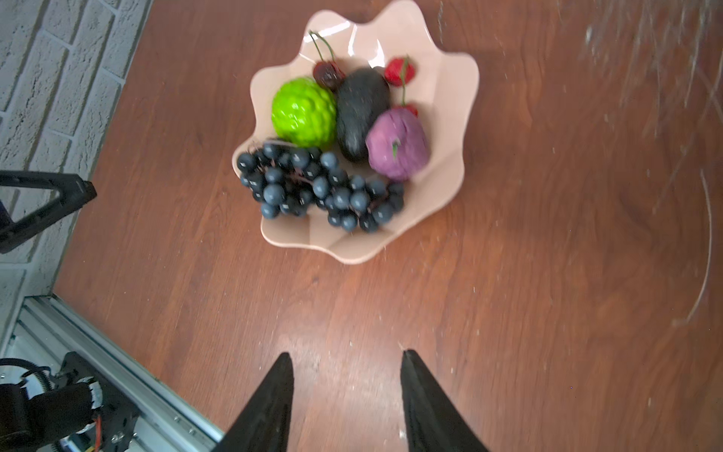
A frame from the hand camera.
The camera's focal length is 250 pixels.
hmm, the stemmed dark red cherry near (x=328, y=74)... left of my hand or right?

Left.

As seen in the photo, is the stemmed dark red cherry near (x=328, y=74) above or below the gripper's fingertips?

Above.

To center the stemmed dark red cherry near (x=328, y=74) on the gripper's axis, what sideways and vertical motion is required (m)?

Left: 0.016 m / up: 0.095 m.

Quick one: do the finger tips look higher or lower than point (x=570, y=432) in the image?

Higher.

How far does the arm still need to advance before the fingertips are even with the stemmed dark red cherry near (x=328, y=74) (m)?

0.231 m.

